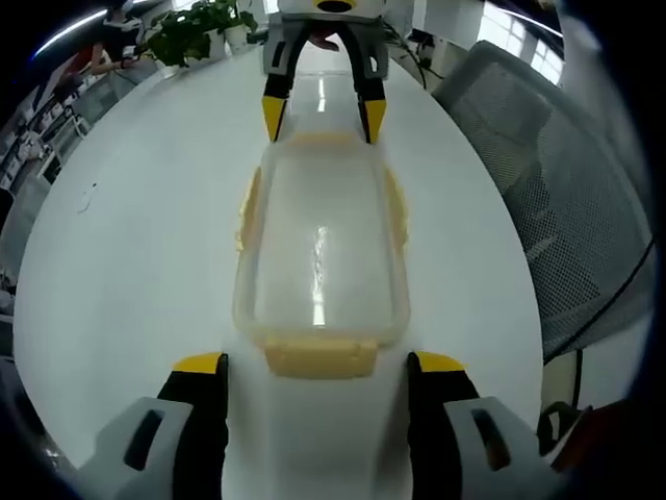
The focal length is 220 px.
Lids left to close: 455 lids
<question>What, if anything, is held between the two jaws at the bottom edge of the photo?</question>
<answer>Nothing is held between them</answer>
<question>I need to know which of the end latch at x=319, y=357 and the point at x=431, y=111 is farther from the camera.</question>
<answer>The point at x=431, y=111</answer>
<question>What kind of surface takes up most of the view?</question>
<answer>It is a smooth white tabletop in an indoor room.</answer>
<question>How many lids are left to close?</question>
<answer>455 lids</answer>
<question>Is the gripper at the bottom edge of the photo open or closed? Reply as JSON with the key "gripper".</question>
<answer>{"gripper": "open"}</answer>
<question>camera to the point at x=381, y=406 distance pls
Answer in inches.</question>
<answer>4.1 inches</answer>
